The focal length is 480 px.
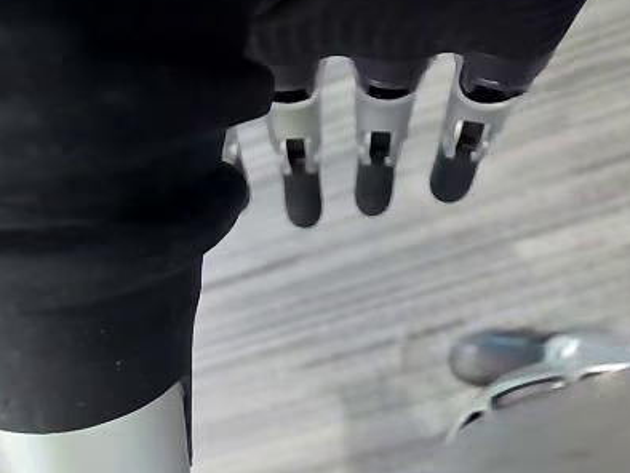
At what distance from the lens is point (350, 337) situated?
0.604 meters

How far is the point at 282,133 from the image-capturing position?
13.8 centimetres

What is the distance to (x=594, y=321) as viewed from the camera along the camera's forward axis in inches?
21.18

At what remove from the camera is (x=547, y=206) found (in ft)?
1.919

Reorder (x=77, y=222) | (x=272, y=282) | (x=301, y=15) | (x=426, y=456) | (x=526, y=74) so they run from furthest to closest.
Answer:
1. (x=272, y=282)
2. (x=426, y=456)
3. (x=526, y=74)
4. (x=301, y=15)
5. (x=77, y=222)

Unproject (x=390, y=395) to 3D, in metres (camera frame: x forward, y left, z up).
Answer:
(0.574, -0.094, -0.196)

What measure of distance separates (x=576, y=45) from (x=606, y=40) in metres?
0.037

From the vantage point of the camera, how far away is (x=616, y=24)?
0.623 meters

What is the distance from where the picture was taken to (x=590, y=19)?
63.3cm

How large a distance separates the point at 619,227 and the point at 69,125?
64.3cm

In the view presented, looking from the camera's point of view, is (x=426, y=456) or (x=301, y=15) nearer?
(x=301, y=15)

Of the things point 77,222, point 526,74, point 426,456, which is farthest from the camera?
point 426,456

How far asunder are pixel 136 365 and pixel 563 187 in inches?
24.60

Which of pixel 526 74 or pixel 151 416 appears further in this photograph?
pixel 526 74

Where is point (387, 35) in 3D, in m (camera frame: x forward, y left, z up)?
(0.085, -0.013, 0.034)

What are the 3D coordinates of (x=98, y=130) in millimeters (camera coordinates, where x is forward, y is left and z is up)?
(47, 20, 10)

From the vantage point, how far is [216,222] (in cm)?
6.3

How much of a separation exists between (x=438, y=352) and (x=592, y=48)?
437 millimetres

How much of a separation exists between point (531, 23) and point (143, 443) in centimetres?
9.1

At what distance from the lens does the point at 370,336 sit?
59.9 cm

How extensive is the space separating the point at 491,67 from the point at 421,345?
0.511 metres

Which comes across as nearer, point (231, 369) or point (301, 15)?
point (301, 15)

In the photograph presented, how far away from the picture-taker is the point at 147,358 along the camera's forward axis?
0.063m
